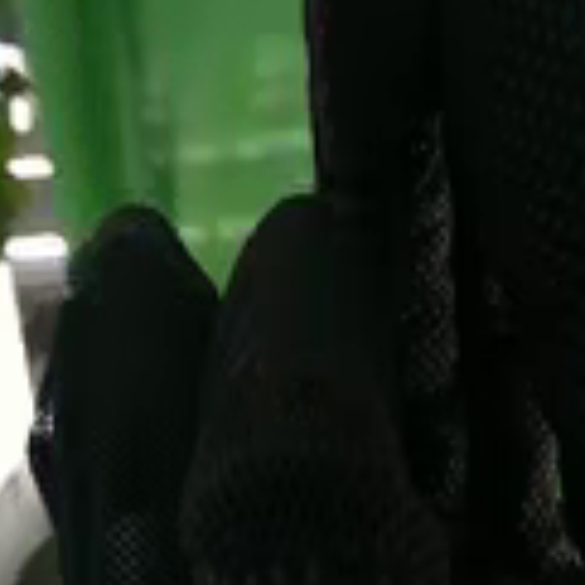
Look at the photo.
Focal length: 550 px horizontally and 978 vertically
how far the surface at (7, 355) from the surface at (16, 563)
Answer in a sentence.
Measured point to point, the surface at (7, 355) and the surface at (16, 563) are 70 cm apart.
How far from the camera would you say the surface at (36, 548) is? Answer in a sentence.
The distance from the camera to the surface at (36, 548) is 360 cm.
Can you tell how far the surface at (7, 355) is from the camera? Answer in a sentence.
The camera is separated from the surface at (7, 355) by 343 cm.
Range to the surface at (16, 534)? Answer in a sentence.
The estimated depth of the surface at (16, 534) from the camera is 343 cm.
